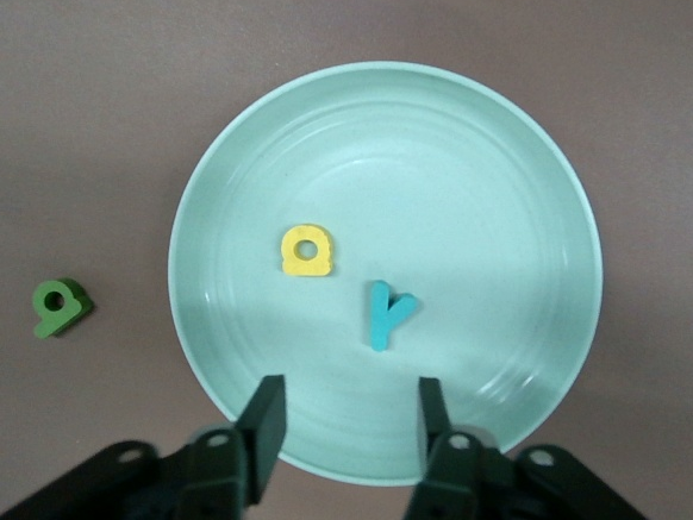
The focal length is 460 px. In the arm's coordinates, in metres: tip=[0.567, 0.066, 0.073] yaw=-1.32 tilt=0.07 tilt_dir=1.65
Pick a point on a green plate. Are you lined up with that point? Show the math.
Green plate: pixel (500, 176)
Where the gripper would land: (370, 340)
Gap right in the picture ≈ 0.064 m
Gap up in the picture ≈ 0.081 m
Picture right, in the arm's axes = (cos(yaw), sin(yaw)) = (cos(-1.32), sin(-1.32)) = (0.248, -0.969)
Picture up, in the arm's axes = (-sin(yaw), cos(yaw)) = (0.969, 0.248)
Move = gap right · picture right + gap up · picture up = 0.064 · (0.248, -0.969) + 0.081 · (0.969, 0.248) = (0.094, -0.042) m
New position = tip + move = (0.567, 0.066) + (0.094, -0.042) = (0.661, 0.024) m
Distance to move = √(0.094² + (-0.042)²) = 0.103 m
Lined up (within 0.02 m)? 0.103 ≥ 0.02, so no
